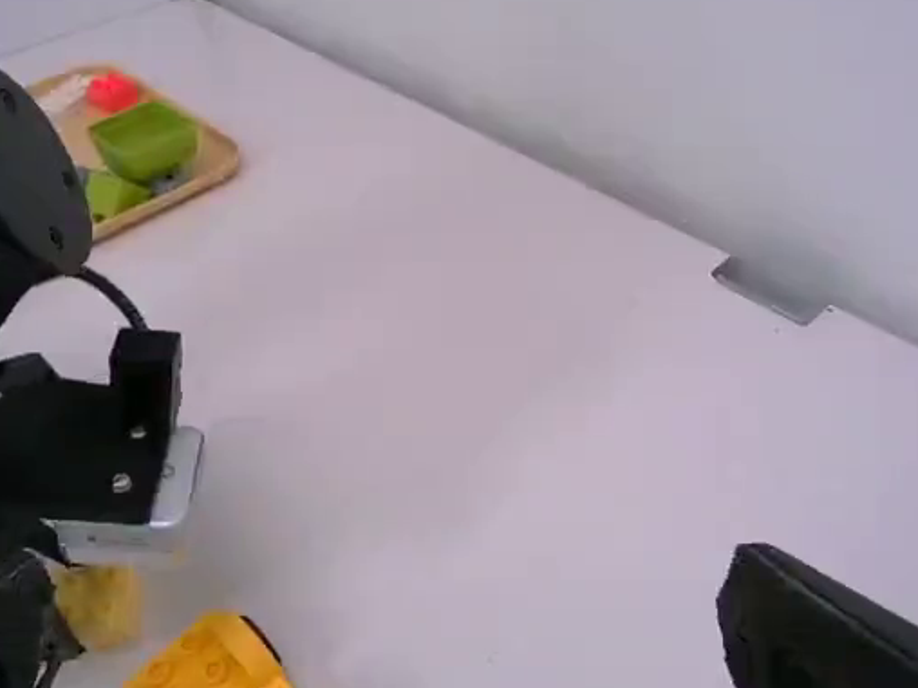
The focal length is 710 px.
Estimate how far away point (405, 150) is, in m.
0.59
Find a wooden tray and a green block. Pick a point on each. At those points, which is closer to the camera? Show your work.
Wooden tray: pixel (215, 161), depth: about 57.9 cm
Green block: pixel (112, 194), depth: about 51.0 cm
Depths: 51.0 < 57.9
Closer to the camera: green block
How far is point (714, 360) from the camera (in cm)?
40.7
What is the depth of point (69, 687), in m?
0.29
